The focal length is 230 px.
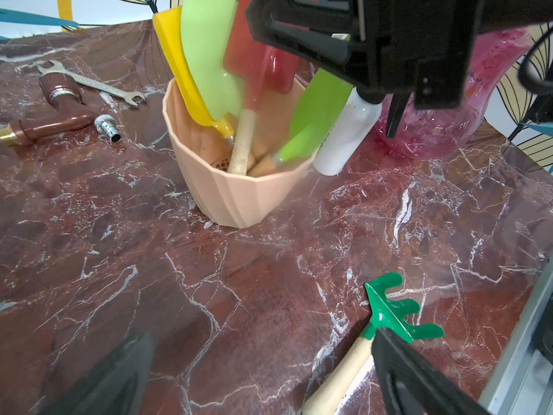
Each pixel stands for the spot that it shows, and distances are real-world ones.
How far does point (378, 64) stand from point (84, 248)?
0.288 metres

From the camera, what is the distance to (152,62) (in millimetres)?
368

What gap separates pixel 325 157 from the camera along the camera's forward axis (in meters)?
0.330

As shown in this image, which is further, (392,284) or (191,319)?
(392,284)

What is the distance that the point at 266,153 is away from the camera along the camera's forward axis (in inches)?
10.19

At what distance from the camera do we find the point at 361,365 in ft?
0.756

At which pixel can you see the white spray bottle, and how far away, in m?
(346,140), 0.297 m

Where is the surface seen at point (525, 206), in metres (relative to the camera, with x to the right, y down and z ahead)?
(0.429, -0.002, 0.432)

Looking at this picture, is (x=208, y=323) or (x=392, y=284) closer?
(x=208, y=323)

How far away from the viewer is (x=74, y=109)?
26.7 centimetres

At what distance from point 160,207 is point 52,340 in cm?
14.5

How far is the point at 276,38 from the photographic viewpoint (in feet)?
0.418

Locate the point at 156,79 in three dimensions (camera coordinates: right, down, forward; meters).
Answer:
(-0.191, -0.190, 0.354)

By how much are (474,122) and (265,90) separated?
0.297m

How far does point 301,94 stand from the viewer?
0.227 meters

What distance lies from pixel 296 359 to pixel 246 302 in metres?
0.071

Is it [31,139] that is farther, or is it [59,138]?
[59,138]

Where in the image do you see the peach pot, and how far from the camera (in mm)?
[235, 201], 195 mm

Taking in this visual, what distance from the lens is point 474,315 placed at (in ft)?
1.015

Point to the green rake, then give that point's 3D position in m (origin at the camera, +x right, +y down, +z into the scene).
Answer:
(396,309), at (0.132, 0.105, 0.267)
